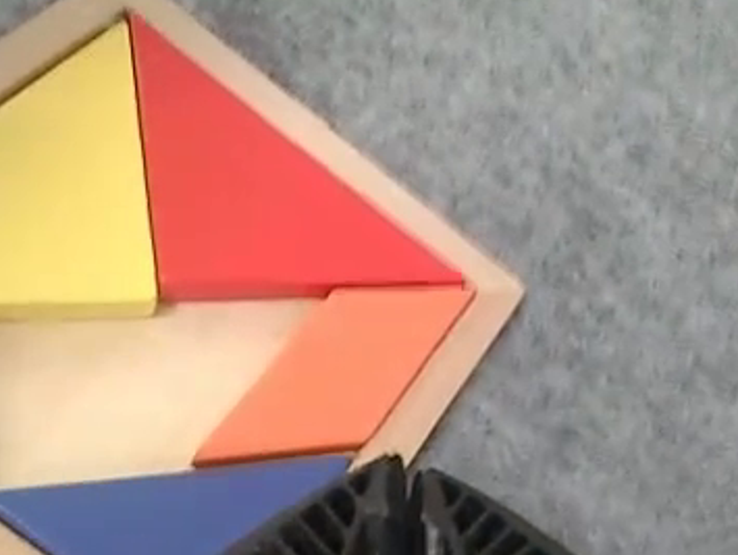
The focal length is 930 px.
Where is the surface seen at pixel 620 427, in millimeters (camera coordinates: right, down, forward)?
(62, 37, 223)

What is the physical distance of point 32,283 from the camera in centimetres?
18.7

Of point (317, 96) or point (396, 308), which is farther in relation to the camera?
point (317, 96)

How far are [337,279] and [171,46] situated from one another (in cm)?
6.6

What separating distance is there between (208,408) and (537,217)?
0.339ft

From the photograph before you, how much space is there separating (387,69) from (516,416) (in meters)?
0.100

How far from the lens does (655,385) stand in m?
0.232

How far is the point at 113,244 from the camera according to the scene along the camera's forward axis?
19.6 cm

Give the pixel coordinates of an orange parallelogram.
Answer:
(344,373)

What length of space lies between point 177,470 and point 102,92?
8.4 centimetres

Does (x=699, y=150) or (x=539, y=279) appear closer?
(x=539, y=279)

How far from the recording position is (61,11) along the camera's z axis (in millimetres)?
220

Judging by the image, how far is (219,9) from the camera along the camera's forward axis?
24.4 cm

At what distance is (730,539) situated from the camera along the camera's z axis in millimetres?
218

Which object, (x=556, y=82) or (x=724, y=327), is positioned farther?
(x=556, y=82)

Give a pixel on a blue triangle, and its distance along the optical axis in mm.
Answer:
(152,522), 173 mm

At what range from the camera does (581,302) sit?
0.779ft

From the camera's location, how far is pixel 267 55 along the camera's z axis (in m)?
0.242

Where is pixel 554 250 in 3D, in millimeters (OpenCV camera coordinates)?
(48, -7, 242)
